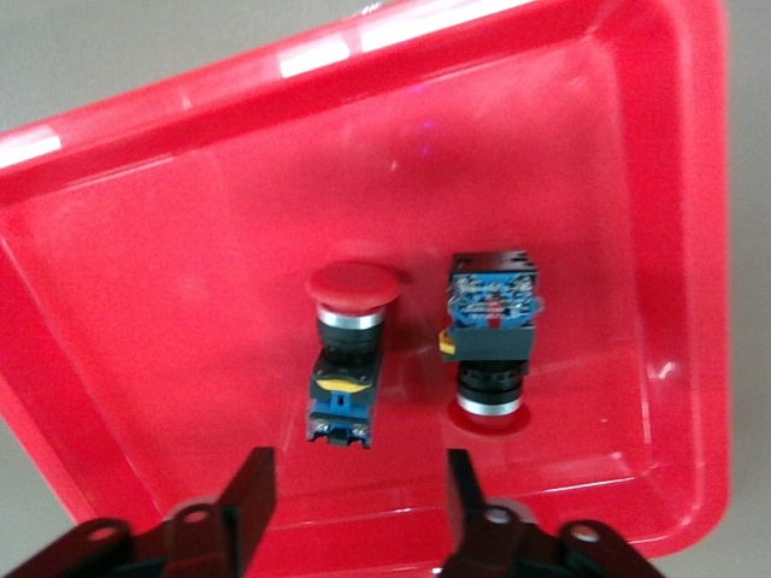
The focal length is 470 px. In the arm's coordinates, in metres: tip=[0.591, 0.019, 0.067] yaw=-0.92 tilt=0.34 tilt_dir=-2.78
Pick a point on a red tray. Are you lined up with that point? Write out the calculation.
Red tray: pixel (405, 135)
Where the gripper would land: (373, 406)
Gap right in the picture ≈ 0.012 m
Gap up in the picture ≈ 0.105 m
Picture right, in the arm's axes = (cos(yaw), sin(yaw)) = (cos(-0.92), sin(-0.92)) = (0.606, -0.796)
Picture up, in the arm's axes = (-sin(yaw), cos(yaw)) = (0.796, 0.606)
Move = gap right · picture right + gap up · picture up = 0.012 · (0.606, -0.796) + 0.105 · (0.796, 0.606) = (0.091, 0.054) m
New position = tip + move = (0.591, 0.019) + (0.091, 0.054) = (0.682, 0.073) m
Length of the move = √(0.091² + 0.054²) = 0.106 m
Lined up (within 0.02 m)? 0.106 ≥ 0.02, so no
